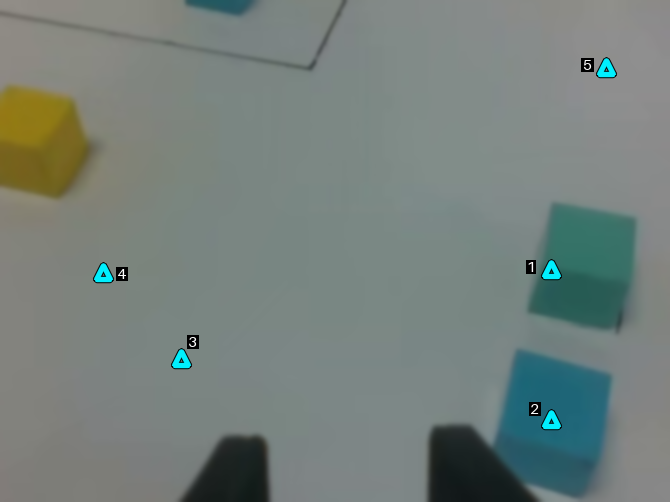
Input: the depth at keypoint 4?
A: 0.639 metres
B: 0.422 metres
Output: B: 0.422 metres
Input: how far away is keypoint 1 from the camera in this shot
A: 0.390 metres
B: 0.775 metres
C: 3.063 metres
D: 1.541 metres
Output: A: 0.390 metres
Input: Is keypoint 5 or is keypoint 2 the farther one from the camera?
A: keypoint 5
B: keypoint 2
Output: A: keypoint 5
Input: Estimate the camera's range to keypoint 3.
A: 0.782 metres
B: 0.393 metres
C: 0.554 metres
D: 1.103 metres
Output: B: 0.393 metres
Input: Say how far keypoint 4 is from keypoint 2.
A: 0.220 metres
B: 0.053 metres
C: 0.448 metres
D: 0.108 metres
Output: A: 0.220 metres
